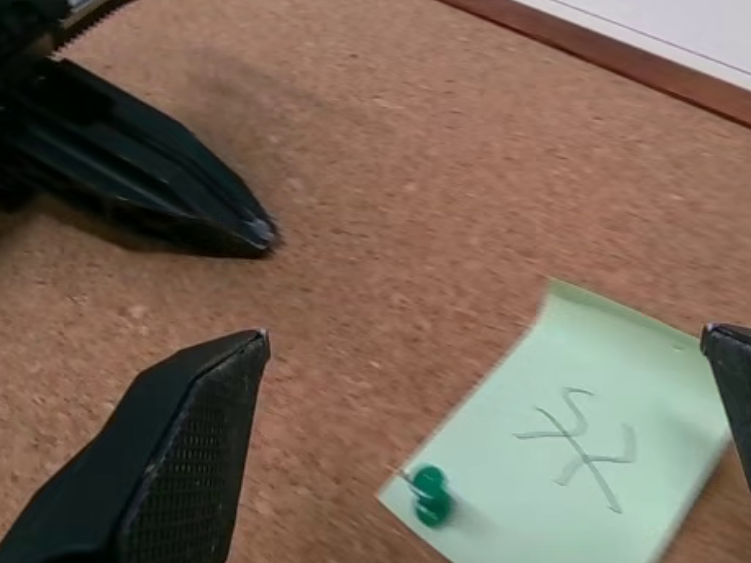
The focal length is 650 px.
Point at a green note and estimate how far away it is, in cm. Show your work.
Pixel: (574, 462)
Endpoints: (484, 381), (676, 529)
Size in pixels = sqrt((676 - 484)**2 + (529 - 381)**2) = 242 px
Real size ~ 5.0 cm
Depth = focal length * real size / size in pixels = 650 * 5.0 / 242 = 13.4 cm
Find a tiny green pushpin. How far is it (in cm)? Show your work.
Pixel: (428, 480)
Endpoints: (423, 466), (439, 525)
Size in pixels = sqrt((439 - 423)**2 + (525 - 466)**2) = 61 px
Real size ~ 1.3 cm
Depth = focal length * real size / size in pixels = 650 * 1.3 / 61 = 13.9 cm
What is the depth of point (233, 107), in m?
0.23
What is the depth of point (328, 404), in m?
0.15
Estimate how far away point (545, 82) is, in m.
0.23
